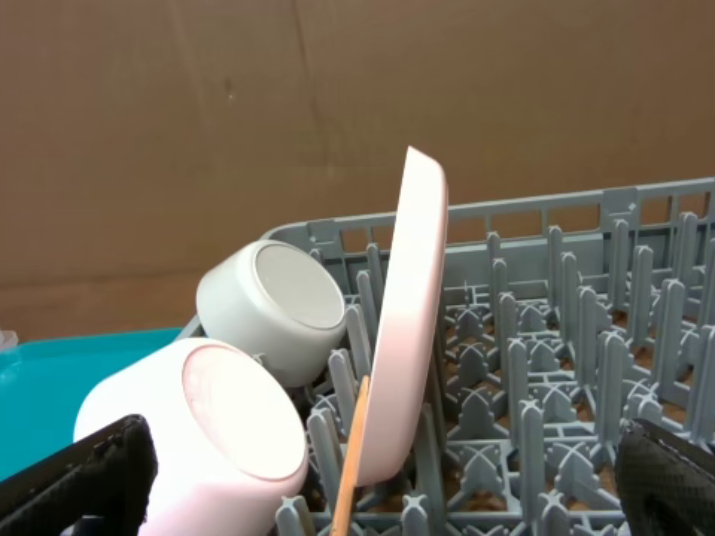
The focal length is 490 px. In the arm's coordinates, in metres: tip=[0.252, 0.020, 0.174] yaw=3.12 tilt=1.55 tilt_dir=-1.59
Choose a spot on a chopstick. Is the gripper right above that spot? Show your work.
Chopstick: pixel (349, 493)
Where the gripper would land: below the picture
Offset right in the picture ≈ -0.031 m
Offset up in the picture ≈ 0.075 m
Picture right, in the arm's axes = (cos(yaw), sin(yaw)) = (cos(3.12), sin(3.12)) = (-1.000, 0.022)
Picture up, in the arm's axes = (-sin(yaw), cos(yaw)) = (-0.022, -1.000)
Move = offset right · picture right + offset up · picture up = -0.031 · (-1.000, 0.022) + 0.075 · (-0.022, -1.000) = (0.029, -0.076) m
New position = tip + move = (0.252, 0.020) + (0.029, -0.076) = (0.281, -0.056) m
Distance to move = √(0.029² + (-0.076)²) = 0.081 m
Lined up (within 0.02 m)? 0.081 ≥ 0.02, so no
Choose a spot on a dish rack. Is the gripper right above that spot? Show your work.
Dish rack: pixel (677, 320)
Where the gripper would land: below the picture
Offset right in the picture ≈ 0.177 m
Offset up in the picture ≈ 0.204 m
Picture right, in the arm's axes = (cos(yaw), sin(yaw)) = (cos(3.12), sin(3.12)) = (-1.000, 0.022)
Picture up, in the arm's axes = (-sin(yaw), cos(yaw)) = (-0.022, -1.000)
Move = offset right · picture right + offset up · picture up = 0.177 · (-1.000, 0.022) + 0.204 · (-0.022, -1.000) = (-0.181, -0.200) m
New position = tip + move = (0.252, 0.020) + (-0.181, -0.200) = (0.071, -0.180) m
Distance to move = √((-0.181)² + (-0.200)²) = 0.270 m
Lined up (within 0.02 m)? 0.270 ≥ 0.02, so no
